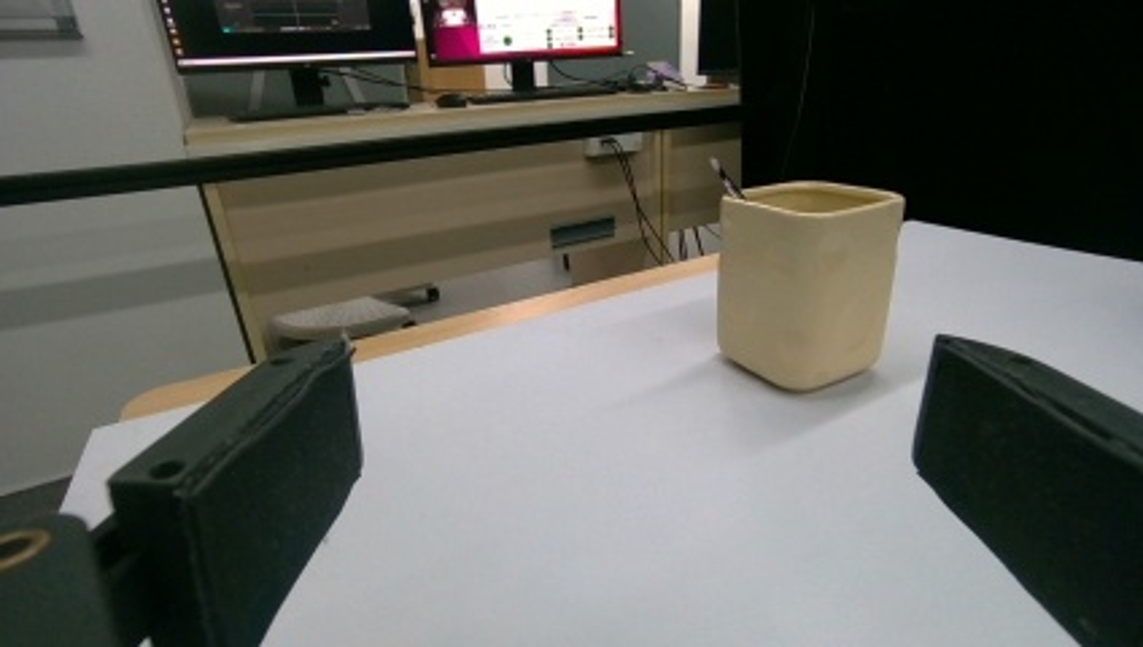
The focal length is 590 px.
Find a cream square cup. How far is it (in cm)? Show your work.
Location: (807, 262)
Endpoints: (718, 282), (890, 289)
Size in pixels = √((890 - 718)² + (289 - 282)²) = 172 px
Actual size ≈ 9.8 cm
Depth = focal length · actual size / size in pixels = 590 · 9.8 / 172 = 33.6 cm
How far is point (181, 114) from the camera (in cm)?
117.6
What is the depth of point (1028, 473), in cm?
7.3
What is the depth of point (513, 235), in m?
1.594
